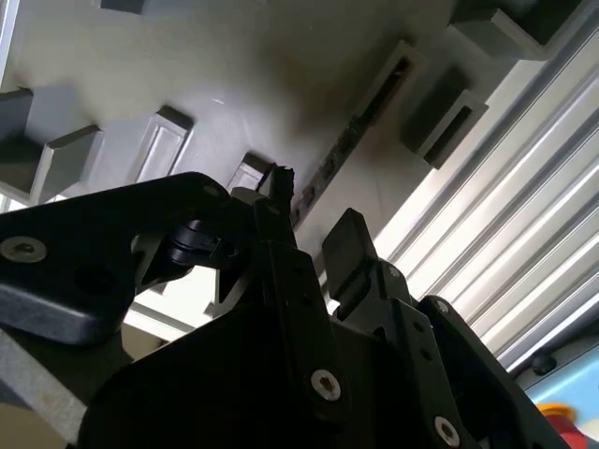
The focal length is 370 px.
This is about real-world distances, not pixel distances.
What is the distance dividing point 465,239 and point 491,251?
20mm

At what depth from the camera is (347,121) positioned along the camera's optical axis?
7.38 inches

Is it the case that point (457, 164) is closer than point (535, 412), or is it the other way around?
point (535, 412)

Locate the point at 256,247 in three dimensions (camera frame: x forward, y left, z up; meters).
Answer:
(0.101, 0.011, -0.006)

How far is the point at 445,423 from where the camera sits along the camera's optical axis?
0.216 ft

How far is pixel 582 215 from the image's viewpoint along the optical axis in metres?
0.221

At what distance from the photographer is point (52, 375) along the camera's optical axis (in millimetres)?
56

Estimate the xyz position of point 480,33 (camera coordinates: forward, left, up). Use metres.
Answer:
(0.155, -0.077, 0.081)

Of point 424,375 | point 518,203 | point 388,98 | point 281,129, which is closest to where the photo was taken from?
point 424,375

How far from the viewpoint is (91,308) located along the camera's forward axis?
0.061m

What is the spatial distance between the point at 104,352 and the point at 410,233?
7.57 inches

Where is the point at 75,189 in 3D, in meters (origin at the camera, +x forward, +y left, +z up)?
(0.201, 0.122, 0.019)

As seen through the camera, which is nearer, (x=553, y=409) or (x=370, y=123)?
(x=370, y=123)

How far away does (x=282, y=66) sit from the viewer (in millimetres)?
175

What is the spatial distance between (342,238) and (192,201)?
6.2cm

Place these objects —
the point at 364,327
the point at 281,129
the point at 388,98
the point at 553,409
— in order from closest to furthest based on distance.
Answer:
1. the point at 364,327
2. the point at 388,98
3. the point at 281,129
4. the point at 553,409

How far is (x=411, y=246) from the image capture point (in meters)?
0.230

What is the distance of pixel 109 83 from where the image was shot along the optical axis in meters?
0.177

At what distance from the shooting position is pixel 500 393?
0.083 metres

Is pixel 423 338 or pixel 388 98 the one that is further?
pixel 388 98

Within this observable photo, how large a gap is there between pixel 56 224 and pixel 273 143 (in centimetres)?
13.2

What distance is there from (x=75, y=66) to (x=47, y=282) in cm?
15.4
